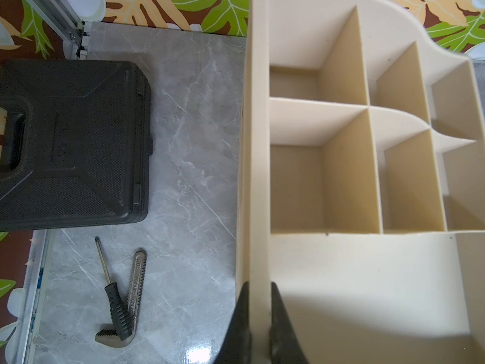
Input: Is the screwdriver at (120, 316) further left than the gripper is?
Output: Yes.
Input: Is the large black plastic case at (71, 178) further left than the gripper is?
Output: Yes.
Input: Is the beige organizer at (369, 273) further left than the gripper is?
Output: No.
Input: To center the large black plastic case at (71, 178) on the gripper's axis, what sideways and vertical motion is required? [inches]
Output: 9.8 in left, 1.3 in down.
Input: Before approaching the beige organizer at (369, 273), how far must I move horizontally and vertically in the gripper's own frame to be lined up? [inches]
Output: 3.1 in right, 1.3 in down.
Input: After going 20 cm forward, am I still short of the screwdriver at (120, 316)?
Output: No.
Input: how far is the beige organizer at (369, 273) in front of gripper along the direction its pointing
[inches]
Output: 1.6 in.
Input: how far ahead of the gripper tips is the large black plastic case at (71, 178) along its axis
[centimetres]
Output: 18.4 cm.
